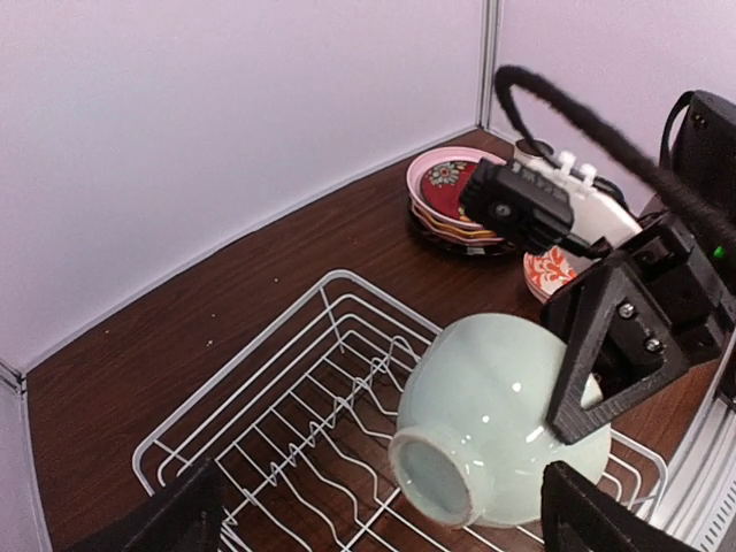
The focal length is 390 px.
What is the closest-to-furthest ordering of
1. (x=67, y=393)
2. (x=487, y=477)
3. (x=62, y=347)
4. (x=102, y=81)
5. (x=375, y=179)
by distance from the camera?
(x=487, y=477) < (x=102, y=81) < (x=67, y=393) < (x=62, y=347) < (x=375, y=179)

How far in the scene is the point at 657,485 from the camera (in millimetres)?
333

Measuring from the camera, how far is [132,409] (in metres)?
0.445

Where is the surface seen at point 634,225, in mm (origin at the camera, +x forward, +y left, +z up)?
(165, -129, 31)

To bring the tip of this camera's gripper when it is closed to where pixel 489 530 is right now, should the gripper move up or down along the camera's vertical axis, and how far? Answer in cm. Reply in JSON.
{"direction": "down", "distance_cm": 19.7}

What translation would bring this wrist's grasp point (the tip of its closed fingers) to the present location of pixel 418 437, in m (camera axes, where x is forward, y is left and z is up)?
(0.058, -0.015, -0.008)

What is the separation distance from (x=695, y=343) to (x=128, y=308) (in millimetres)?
714

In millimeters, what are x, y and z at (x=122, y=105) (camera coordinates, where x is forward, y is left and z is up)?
(418, 356, 255)

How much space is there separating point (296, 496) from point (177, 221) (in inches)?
18.31

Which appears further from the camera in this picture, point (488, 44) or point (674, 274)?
point (488, 44)

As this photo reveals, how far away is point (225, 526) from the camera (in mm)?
348

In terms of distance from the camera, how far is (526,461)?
13.5cm

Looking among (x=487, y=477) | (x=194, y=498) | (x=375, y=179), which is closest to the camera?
(x=194, y=498)

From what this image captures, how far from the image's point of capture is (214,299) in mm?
565

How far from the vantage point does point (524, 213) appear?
0.171 meters

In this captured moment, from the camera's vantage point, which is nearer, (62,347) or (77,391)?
(77,391)

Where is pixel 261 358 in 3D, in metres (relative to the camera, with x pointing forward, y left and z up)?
(0.492, 0.154, -0.093)

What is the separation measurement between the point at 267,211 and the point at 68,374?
18.16 inches

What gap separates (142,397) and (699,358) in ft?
1.932

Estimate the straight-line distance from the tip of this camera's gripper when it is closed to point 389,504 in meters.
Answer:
0.321

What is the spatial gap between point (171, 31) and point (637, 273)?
58.5 cm

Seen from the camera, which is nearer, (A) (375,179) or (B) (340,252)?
(B) (340,252)

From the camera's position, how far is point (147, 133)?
0.467 m

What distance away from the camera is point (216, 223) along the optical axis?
0.636m

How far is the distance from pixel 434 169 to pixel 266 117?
29.1cm

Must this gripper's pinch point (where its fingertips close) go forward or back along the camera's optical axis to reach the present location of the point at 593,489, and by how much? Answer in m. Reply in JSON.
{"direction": "back", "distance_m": 0.021}

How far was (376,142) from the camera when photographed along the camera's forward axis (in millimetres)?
750
